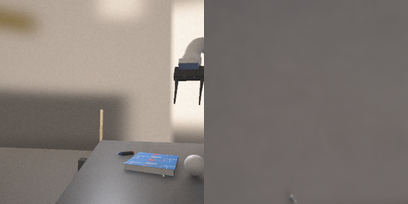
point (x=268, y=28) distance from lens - 44.7 cm
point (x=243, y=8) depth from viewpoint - 45.3 cm
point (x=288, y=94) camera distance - 41.7 cm
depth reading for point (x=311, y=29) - 45.4 cm
